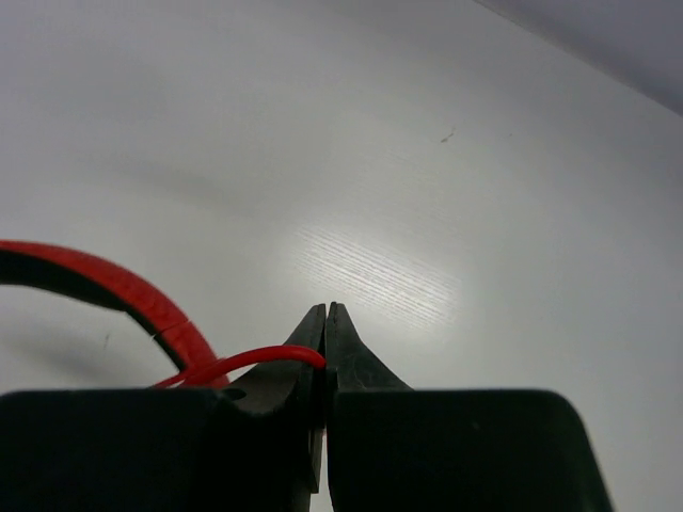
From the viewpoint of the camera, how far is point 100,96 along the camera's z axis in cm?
38.4

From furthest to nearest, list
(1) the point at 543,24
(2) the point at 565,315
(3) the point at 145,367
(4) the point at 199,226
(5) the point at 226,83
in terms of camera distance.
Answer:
(1) the point at 543,24
(2) the point at 565,315
(5) the point at 226,83
(4) the point at 199,226
(3) the point at 145,367

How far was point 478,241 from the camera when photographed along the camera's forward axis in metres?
0.442

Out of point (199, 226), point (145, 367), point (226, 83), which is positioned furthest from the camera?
point (226, 83)

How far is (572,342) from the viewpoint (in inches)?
17.51

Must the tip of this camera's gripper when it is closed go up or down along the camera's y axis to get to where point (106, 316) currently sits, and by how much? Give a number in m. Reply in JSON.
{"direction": "down", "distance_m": 0.029}

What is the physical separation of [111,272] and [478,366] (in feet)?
1.171

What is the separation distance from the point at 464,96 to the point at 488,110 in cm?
3.1

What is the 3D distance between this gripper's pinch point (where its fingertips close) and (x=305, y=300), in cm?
24.5

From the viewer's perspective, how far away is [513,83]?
491 mm

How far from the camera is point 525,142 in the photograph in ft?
1.572

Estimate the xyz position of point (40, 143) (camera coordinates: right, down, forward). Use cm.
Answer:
(-26.6, -10.1, 36.5)

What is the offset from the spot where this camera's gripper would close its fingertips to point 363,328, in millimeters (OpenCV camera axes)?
(24, 46, 249)

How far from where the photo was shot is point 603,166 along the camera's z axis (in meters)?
0.498

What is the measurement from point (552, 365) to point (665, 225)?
0.238 meters

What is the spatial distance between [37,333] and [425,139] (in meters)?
0.401

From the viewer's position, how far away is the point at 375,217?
42.2 centimetres

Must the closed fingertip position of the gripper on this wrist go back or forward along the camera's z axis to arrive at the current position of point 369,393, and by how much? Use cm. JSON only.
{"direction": "back", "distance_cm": 11.6}

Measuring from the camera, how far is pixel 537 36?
51.5 centimetres

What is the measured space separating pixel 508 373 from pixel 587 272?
152 millimetres

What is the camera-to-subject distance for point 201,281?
37.4cm

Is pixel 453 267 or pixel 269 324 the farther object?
pixel 453 267

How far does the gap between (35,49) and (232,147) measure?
194mm

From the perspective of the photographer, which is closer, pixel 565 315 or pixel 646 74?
pixel 565 315

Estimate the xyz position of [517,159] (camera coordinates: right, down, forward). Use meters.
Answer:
(0.195, -0.112, 0.472)

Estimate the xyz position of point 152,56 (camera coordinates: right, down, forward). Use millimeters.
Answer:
(-184, -195, 402)

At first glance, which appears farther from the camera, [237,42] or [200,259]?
[237,42]
